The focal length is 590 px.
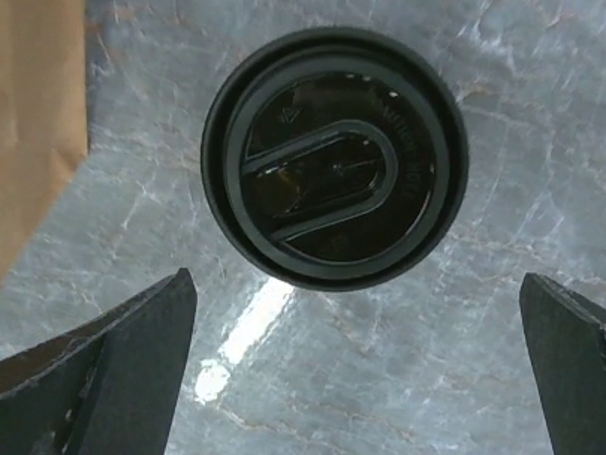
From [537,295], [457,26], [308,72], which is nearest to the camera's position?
[537,295]

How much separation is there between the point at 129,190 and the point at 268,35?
0.331ft

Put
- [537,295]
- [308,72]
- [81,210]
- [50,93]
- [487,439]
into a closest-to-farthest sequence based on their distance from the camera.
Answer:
[537,295] < [308,72] < [50,93] < [81,210] < [487,439]

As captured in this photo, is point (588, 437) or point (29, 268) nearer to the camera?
point (588, 437)

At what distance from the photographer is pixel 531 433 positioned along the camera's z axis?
0.328 m

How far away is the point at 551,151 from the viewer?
0.281 metres

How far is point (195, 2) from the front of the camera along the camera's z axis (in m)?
0.267

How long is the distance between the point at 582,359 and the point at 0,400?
9.4 cm

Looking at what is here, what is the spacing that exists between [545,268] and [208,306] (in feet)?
0.581

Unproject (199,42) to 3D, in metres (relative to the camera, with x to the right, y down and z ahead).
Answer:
(-0.047, -0.085, 0.272)

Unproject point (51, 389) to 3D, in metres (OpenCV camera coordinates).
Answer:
(-0.035, 0.023, 0.087)

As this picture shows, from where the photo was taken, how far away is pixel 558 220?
0.955ft

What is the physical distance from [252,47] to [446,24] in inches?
3.60

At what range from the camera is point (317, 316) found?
0.310 meters

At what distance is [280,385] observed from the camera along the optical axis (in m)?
0.322

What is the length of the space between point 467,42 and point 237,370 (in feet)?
0.673

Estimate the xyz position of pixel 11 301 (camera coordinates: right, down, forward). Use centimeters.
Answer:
(-14.6, 3.7, 31.2)

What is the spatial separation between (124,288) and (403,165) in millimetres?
182

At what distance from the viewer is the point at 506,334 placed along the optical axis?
0.310 meters

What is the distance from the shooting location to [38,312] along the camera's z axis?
0.313 meters

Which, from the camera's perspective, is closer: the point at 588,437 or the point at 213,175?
the point at 588,437

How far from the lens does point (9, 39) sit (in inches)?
7.23

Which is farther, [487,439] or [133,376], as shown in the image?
[487,439]
